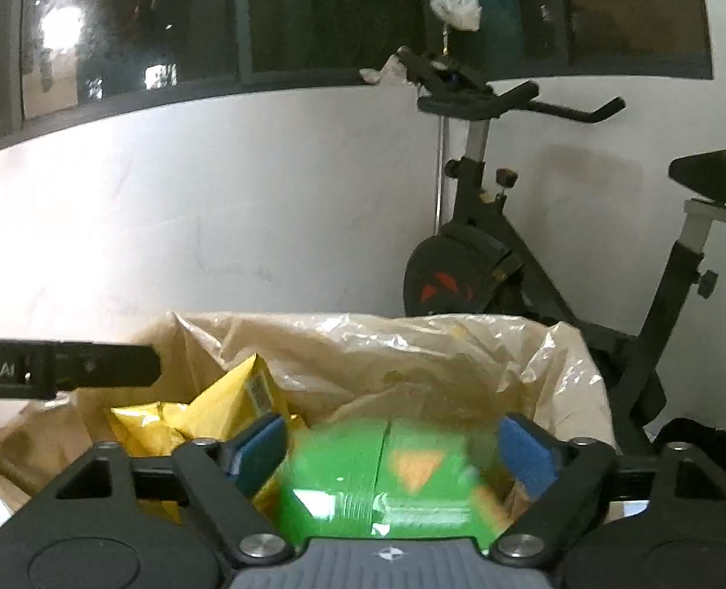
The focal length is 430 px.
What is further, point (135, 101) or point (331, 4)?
point (331, 4)

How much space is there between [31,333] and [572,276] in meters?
1.470

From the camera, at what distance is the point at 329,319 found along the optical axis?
0.939ft

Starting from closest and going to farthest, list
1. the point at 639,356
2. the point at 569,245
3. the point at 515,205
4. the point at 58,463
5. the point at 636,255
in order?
1. the point at 58,463
2. the point at 639,356
3. the point at 636,255
4. the point at 569,245
5. the point at 515,205

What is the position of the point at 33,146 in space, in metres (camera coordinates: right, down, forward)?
(-0.813, -0.371, 0.816)

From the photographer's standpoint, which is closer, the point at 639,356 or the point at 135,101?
the point at 639,356

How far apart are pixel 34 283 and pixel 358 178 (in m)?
0.966

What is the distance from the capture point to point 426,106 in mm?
864

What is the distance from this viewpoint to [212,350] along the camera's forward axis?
1.017 feet

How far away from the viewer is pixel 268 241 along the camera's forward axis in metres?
1.203

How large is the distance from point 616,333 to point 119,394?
3.126 ft

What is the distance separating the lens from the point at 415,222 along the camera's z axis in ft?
4.746

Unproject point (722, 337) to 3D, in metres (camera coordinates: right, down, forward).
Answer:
(0.844, 0.091, 0.783)

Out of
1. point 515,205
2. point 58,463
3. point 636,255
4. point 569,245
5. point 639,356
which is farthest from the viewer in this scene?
point 515,205

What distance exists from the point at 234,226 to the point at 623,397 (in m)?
1.047

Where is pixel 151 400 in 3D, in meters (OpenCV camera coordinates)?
(-0.154, 0.074, 0.287)

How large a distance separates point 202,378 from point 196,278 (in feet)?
2.823

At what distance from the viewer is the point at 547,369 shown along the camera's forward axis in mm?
225

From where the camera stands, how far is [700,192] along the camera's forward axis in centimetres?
58.0

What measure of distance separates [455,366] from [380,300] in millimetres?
1191

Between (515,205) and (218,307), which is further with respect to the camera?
(515,205)

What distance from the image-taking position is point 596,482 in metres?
0.071

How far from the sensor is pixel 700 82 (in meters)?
0.696
